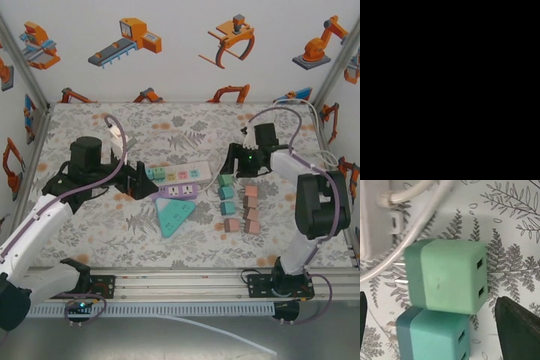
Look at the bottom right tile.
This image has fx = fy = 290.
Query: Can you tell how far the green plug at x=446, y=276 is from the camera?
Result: approximately 16.4 cm
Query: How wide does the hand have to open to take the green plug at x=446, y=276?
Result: approximately 4.9 cm
